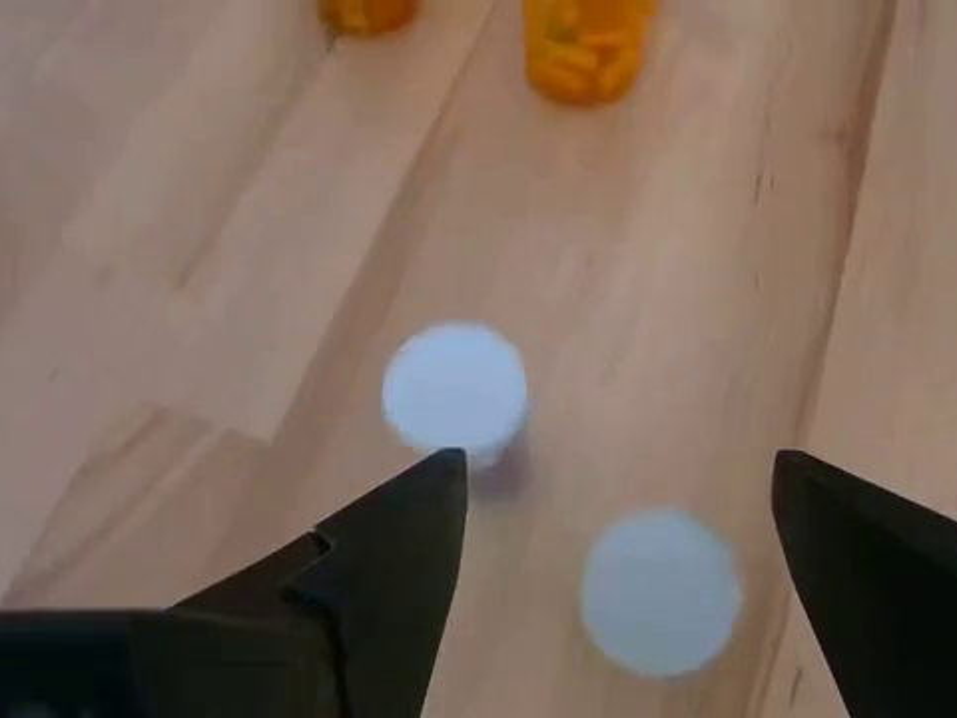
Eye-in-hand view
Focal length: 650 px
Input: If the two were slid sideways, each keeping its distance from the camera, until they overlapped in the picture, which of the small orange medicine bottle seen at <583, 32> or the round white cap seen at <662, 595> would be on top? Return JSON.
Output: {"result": "the round white cap"}
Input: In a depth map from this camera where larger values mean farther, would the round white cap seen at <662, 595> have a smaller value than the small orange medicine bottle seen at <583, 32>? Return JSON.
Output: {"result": "yes"}
